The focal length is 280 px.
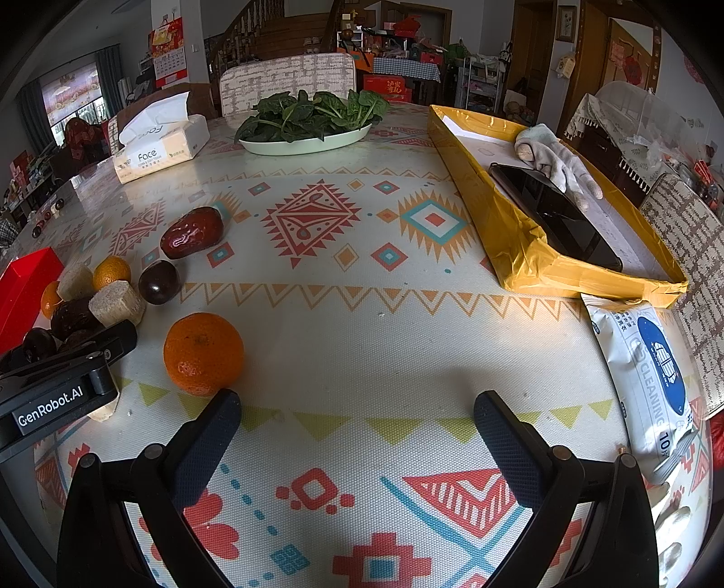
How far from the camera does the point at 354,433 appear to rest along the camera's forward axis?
106mm

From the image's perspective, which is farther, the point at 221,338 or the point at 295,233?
the point at 295,233

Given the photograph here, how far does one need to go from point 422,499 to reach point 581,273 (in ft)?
0.468

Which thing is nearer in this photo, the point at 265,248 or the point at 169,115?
the point at 265,248

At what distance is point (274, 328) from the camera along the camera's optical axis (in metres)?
0.137

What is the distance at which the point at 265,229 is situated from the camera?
18.5 cm

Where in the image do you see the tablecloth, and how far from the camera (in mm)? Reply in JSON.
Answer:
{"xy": [362, 326], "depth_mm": 137}

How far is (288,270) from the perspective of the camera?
0.527 ft

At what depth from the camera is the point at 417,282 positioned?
0.508 ft

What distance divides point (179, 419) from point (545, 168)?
16.27 inches

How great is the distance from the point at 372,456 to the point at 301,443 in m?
0.030

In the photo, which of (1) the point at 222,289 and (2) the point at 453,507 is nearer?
(2) the point at 453,507

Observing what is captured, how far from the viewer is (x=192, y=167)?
27.5 centimetres

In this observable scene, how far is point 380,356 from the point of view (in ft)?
0.419

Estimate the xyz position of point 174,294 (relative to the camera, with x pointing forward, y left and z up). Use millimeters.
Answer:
(143, 112, 11)

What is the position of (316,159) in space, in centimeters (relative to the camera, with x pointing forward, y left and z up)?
(25.7, 4.4, 16.0)

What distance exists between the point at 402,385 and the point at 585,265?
0.392ft

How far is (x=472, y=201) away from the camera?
18.5cm
